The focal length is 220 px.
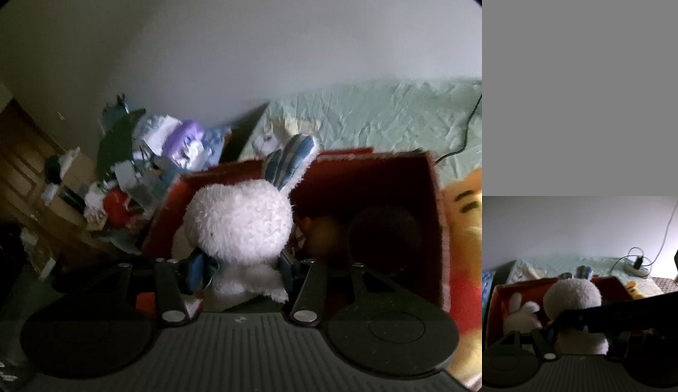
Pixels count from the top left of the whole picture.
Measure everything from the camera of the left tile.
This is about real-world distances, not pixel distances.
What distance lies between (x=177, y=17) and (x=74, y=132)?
1.301 meters

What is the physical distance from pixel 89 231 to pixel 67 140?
1.261 meters

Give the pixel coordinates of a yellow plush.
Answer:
(464, 228)

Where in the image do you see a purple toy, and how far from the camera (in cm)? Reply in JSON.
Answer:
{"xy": [177, 138], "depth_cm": 57.3}

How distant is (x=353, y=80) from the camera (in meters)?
0.406

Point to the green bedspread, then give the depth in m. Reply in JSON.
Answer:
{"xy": [376, 114], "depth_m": 0.339}

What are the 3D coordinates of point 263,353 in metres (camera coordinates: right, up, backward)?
(0.005, -0.037, -0.044)

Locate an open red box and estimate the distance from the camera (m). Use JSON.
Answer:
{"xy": [346, 163], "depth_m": 0.173}

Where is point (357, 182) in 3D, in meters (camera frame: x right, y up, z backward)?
(0.105, 0.012, -0.185)

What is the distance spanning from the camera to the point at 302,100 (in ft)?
1.571

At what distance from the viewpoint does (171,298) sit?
2.49 inches

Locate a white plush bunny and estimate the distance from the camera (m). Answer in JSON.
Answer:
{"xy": [238, 223], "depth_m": 0.105}

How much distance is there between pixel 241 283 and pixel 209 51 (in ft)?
1.819

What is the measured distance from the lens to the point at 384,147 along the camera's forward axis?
29.5 centimetres

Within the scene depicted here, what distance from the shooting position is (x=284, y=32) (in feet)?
1.237

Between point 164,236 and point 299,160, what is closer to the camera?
point 299,160

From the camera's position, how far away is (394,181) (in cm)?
16.2

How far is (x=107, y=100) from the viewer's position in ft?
2.611

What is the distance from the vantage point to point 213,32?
428mm

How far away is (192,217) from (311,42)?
1.483 ft

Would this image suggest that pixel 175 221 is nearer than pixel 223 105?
Yes

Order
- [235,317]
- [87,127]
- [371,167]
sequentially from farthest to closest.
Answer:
[87,127]
[371,167]
[235,317]
